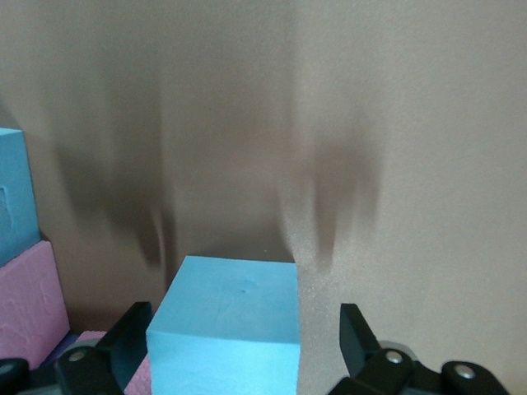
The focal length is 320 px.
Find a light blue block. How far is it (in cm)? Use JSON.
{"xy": [224, 331], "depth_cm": 12.1}
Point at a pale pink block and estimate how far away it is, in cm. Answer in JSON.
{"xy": [34, 318], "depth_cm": 16.6}
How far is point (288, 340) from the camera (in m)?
0.118
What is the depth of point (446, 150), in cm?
15.0
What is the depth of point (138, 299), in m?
0.186
